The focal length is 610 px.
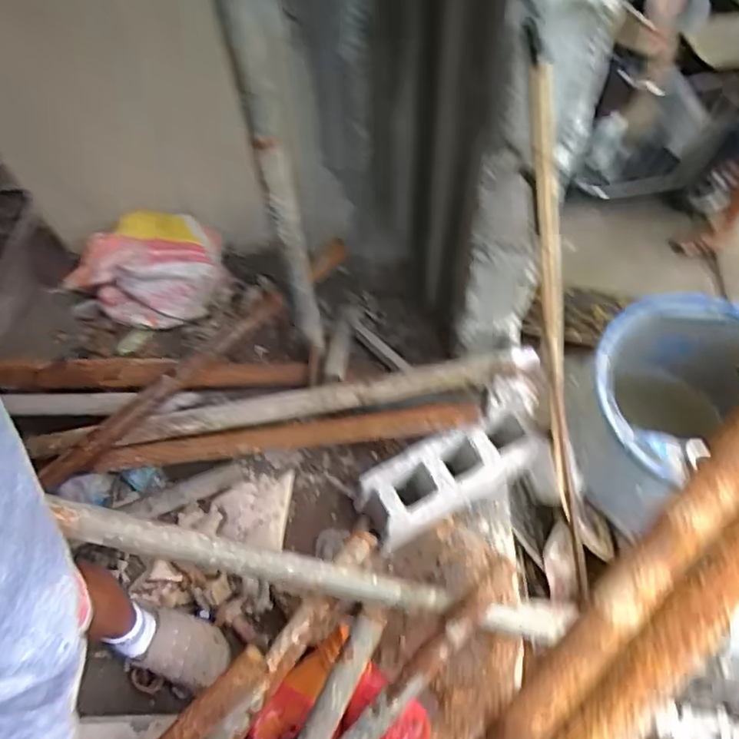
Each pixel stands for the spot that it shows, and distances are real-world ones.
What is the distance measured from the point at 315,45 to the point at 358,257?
554mm

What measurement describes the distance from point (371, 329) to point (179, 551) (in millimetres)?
784

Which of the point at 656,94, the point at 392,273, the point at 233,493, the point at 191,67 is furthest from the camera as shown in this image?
the point at 656,94

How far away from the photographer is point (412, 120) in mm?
1324

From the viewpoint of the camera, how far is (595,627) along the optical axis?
1.767ft

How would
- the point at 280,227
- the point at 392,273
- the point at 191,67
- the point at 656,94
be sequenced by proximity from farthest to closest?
the point at 656,94
the point at 392,273
the point at 191,67
the point at 280,227

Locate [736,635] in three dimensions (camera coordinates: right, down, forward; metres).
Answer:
(0.955, 0.693, 1.577)

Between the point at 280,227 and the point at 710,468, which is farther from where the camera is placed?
the point at 280,227

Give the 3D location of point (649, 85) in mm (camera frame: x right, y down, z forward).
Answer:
(1084, -1099, 2344)

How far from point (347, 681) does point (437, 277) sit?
921mm

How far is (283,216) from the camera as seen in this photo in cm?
96.2

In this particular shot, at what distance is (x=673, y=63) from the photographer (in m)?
2.250

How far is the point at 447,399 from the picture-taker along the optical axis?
48.55 inches

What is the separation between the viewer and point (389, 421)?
3.925 ft

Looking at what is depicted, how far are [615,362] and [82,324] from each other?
1573mm

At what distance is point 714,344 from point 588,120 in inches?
47.01

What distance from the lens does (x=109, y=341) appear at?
1.511m

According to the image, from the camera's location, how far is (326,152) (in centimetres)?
131.2

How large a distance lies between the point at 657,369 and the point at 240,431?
1.347 metres

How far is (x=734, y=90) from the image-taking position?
2319 mm

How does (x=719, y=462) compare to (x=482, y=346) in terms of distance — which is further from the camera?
(x=482, y=346)

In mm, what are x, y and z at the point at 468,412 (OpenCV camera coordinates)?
(198, 87, 1216)

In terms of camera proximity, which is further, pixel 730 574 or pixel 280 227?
pixel 280 227
